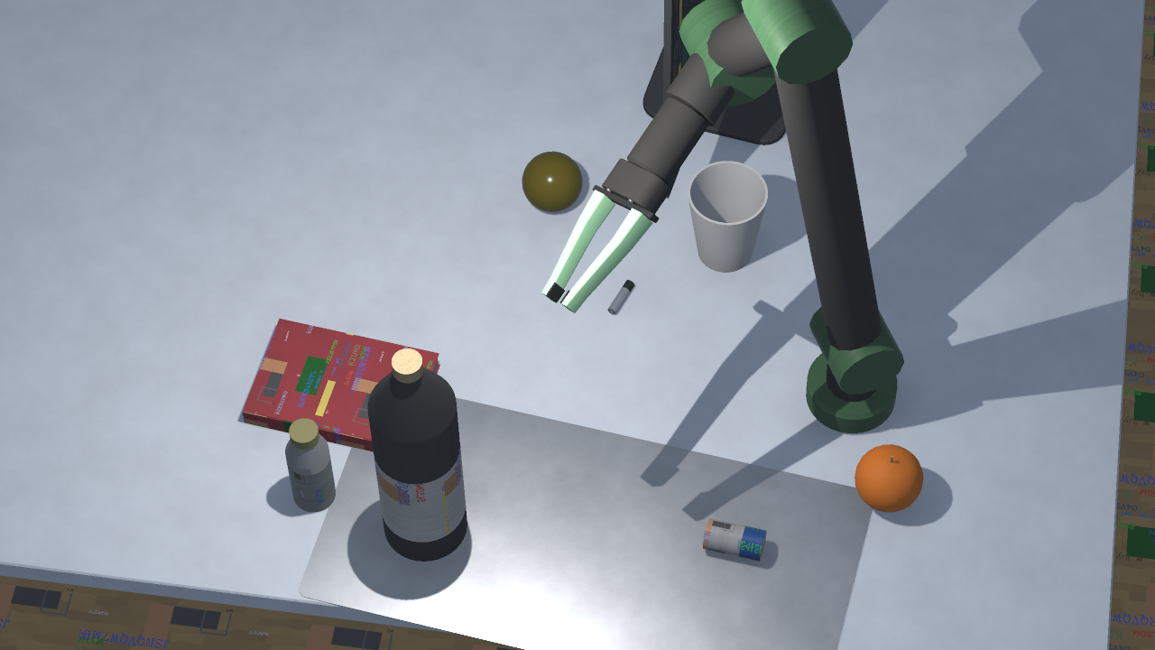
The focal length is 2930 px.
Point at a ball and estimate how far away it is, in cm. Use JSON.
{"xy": [552, 181], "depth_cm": 327.1}
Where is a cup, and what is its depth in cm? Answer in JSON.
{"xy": [726, 213], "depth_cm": 328.4}
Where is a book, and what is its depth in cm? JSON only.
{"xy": [322, 381], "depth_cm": 317.1}
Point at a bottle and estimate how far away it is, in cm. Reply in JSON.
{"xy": [309, 467], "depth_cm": 303.1}
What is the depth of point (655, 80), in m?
3.417
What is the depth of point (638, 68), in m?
3.441
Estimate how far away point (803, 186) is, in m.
2.800
